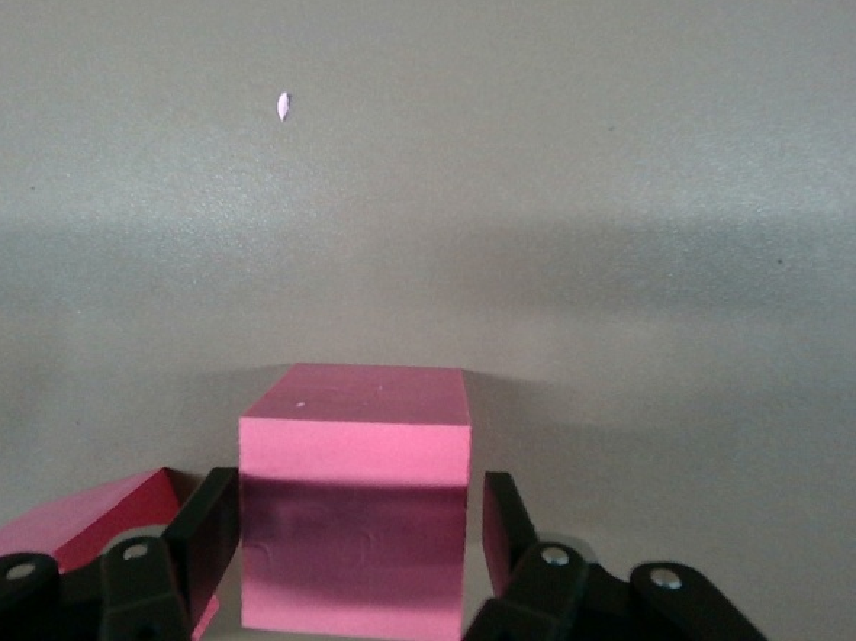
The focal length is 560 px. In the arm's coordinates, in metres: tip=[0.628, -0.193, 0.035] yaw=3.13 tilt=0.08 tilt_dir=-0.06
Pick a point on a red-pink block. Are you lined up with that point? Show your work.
Red-pink block: pixel (356, 503)
Where the gripper would land: (361, 511)
Error right in the picture ≈ 0.002 m
Error up in the picture ≈ 0.011 m
Picture right, in the arm's axes = (cos(yaw), sin(yaw)) = (cos(3.13), sin(3.13)) = (-1.000, 0.012)
Picture up, in the arm's axes = (-sin(yaw), cos(yaw)) = (-0.012, -1.000)
Move = error right × picture right + error up × picture up = 0.002 × (-1.000, 0.012) + 0.011 × (-0.012, -1.000) = (-0.002, -0.011) m
New position = tip + move = (0.628, -0.193) + (-0.002, -0.011) = (0.626, -0.204) m
Distance to move = √((-0.002)² + (-0.011)²) = 0.011 m
Lined up (within 0.02 m)? 0.011 < 0.02, so yes
